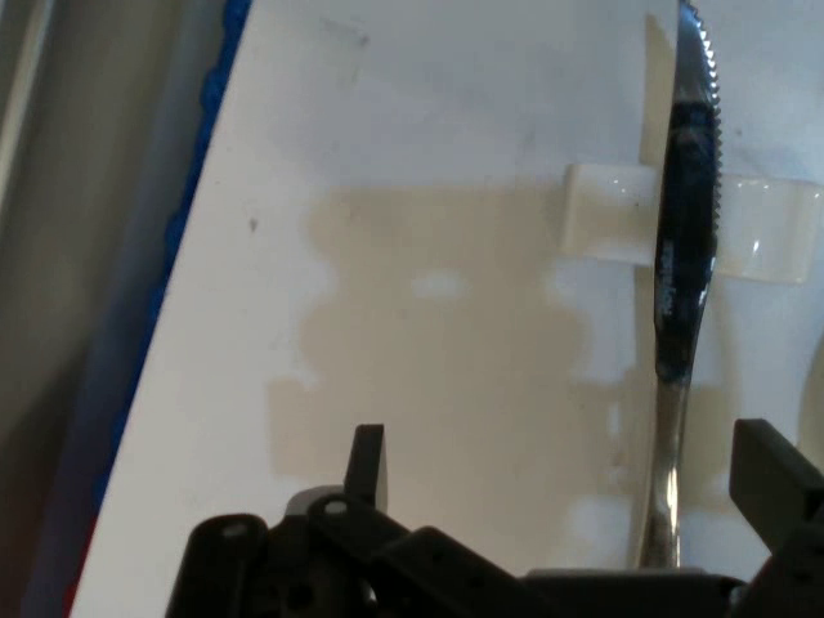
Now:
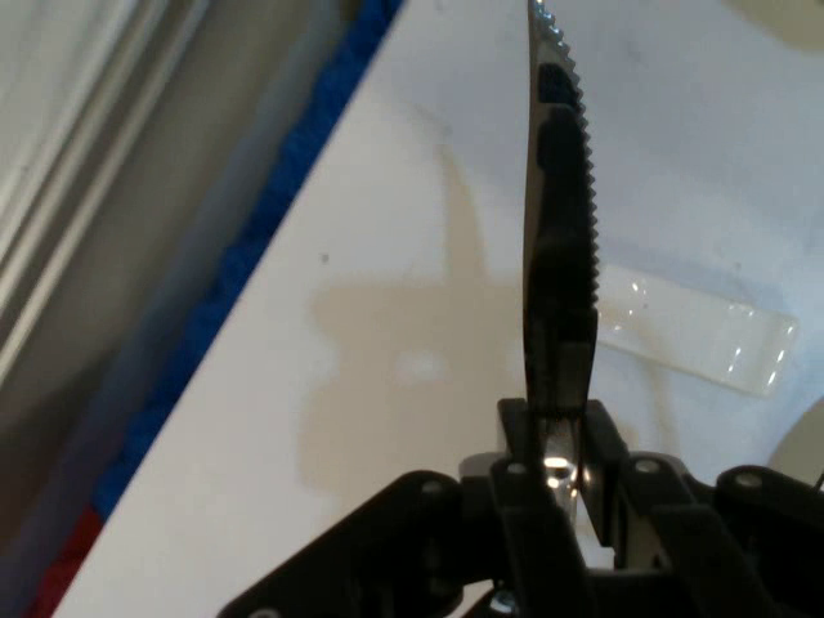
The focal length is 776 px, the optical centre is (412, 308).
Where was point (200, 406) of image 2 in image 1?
[168, 410]
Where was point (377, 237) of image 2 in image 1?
[318, 184]
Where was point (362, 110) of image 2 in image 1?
[266, 36]
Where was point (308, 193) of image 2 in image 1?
[228, 149]
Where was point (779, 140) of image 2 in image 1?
out of view
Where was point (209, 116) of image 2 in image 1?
[100, 81]
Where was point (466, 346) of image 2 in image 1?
[444, 289]
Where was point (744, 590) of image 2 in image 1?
on the gripper
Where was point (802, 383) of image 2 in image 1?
out of view
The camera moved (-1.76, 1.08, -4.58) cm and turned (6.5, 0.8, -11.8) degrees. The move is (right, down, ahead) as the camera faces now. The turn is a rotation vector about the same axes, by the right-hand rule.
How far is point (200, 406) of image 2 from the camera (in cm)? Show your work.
Same point in image 1: (168, 410)
Lens distortion: small
Without the rotation = (168, 410) rotated by (-6.5, -0.8, 11.8) degrees = (126, 446)
Disparity in x = 126 - 200 = -74 px
Pixels from centre = 126 - 412 = -286 px
Depth = (focal length · move right - pixels from centre · move ahead) / disparity = (776 · (-1.76) - (-286) · (-4.58)) / (-74) = (-1365.76 - 1309.88) / (-74) = -2675.64 / (-74) = 36.2 cm
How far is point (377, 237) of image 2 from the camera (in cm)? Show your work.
Same point in image 1: (318, 184)
Lens distortion: small
Without the rotation = (318, 184) rotated by (-6.5, -0.8, 11.8) degrees = (326, 255)
Disparity in x = 326 - 377 = -51 px
Pixels from centre = 326 - 412 = -86 px
Depth = (focal length · move right - pixels from centre · move ahead) / disparity = (776 · (-1.76) - (-86) · (-4.58)) / (-51) = (-1365.76 - 393.88) / (-51) = -1759.64 / (-51) = 34.5 cm
